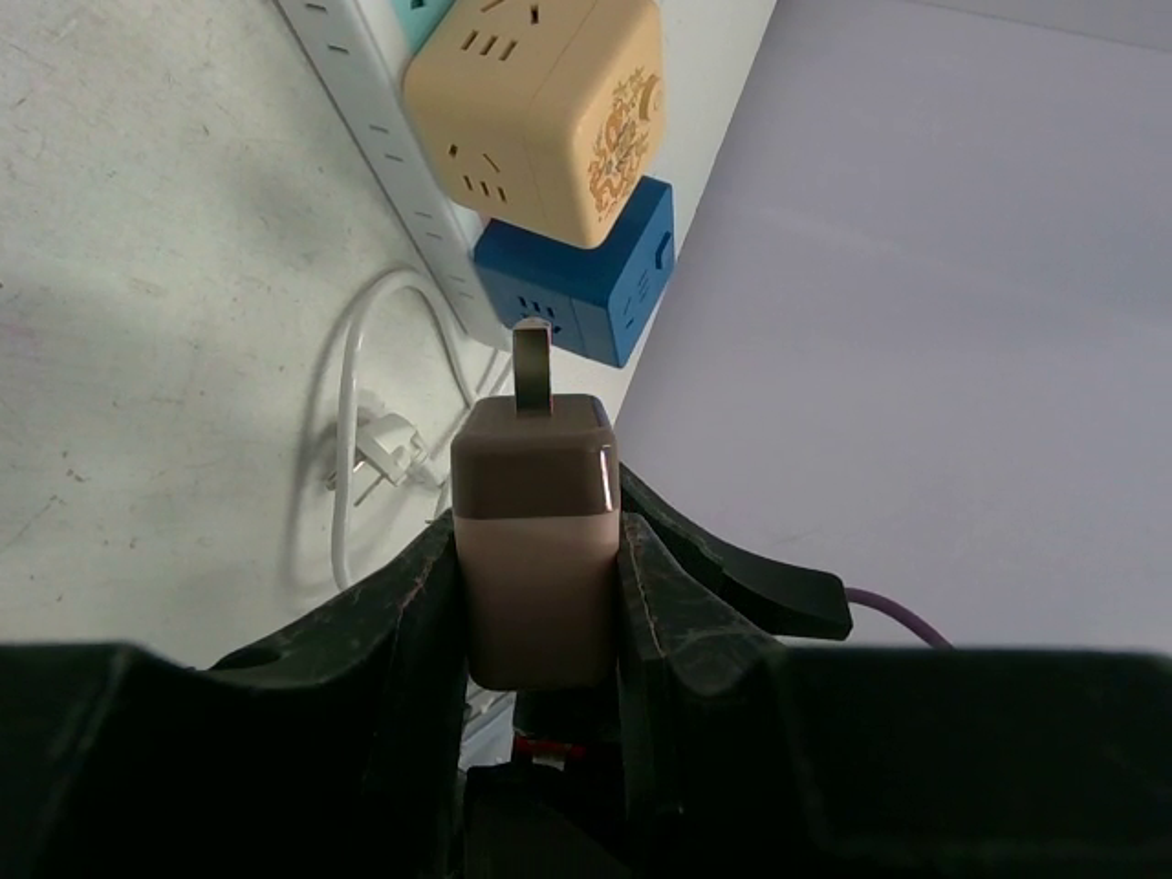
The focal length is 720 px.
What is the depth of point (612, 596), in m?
0.096
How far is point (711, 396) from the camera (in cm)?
72.7
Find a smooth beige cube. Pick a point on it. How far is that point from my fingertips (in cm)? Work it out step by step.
Where the fingertips would meet: at (546, 527), depth: about 14.9 cm
Smooth beige cube: at (535, 99), depth: about 19.0 cm
Ahead = object depth - fingertip depth = 19.0 - 14.9 = 4.1 cm
Right of the fingertips: about -0.4 cm
Down from the fingertips: about -10.9 cm
Distance = sqrt(ahead^2 + right^2 + down^2) = sqrt(4.1^2 + (-0.4)^2 + (-10.9)^2) = 11.7 cm
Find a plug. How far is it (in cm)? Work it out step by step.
Position in the image: (535, 453)
Edges: (453, 508), (619, 500)
Size in the image = sqrt((619 - 453)^2 + (508 - 500)^2) = 166 px
True size: about 2.7 cm
Depth = focal length * true size / size in the image = 720 * 2.7 / 166 = 11.7 cm
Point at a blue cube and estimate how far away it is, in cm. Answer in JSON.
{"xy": [596, 293], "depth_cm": 26.3}
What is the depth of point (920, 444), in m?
0.678
